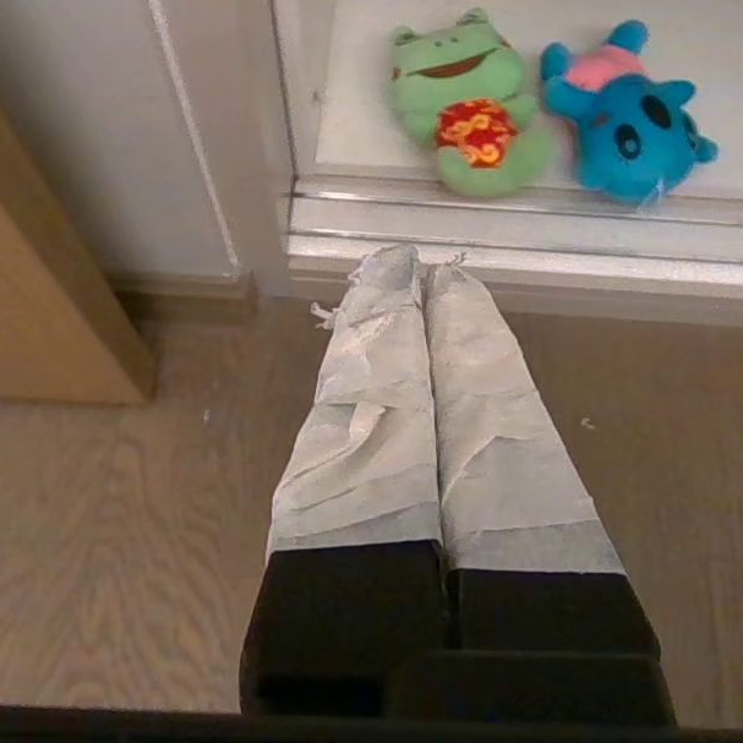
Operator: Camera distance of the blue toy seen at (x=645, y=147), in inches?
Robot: About 26.7 inches.
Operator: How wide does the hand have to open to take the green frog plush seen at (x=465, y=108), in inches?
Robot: About 4.5 inches.
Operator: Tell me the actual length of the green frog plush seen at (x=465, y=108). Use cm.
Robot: About 16.6 centimeters.
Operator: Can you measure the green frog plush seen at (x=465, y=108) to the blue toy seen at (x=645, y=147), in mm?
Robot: About 159 millimeters.
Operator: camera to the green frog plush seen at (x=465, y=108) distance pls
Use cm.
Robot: About 71.7 centimeters.
